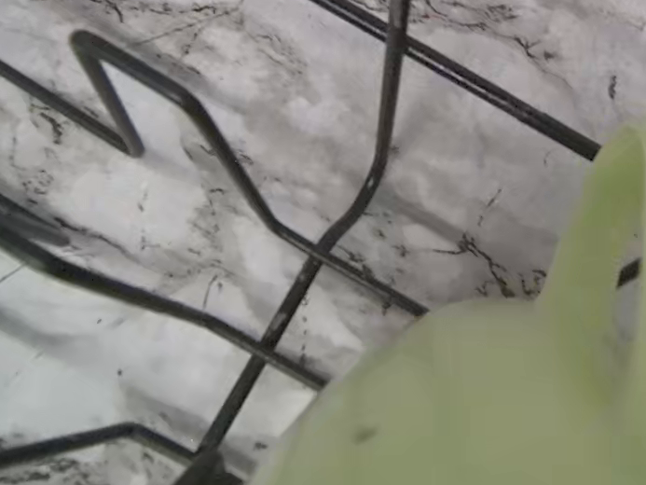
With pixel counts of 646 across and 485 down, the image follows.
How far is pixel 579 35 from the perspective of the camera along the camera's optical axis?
194mm

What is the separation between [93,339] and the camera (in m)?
0.20

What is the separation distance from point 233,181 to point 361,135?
0.04 m

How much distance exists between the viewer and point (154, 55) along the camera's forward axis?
0.21m

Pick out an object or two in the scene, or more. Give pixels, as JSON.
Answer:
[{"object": "smooth pale green mug", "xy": [528, 453]}]

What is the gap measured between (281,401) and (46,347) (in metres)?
0.06

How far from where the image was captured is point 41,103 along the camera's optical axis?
0.21 m

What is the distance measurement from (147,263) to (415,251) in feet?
0.24

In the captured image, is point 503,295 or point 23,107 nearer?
point 503,295

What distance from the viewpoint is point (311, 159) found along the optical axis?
0.20m

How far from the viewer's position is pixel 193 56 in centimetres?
20.4

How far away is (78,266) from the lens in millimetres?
199

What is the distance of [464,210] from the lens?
0.19 metres

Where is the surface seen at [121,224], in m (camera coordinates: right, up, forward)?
(-0.053, 0.007, 0.199)

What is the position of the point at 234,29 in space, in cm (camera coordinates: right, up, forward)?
(-2.6, 6.3, 20.5)

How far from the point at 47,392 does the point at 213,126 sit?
7.7 cm
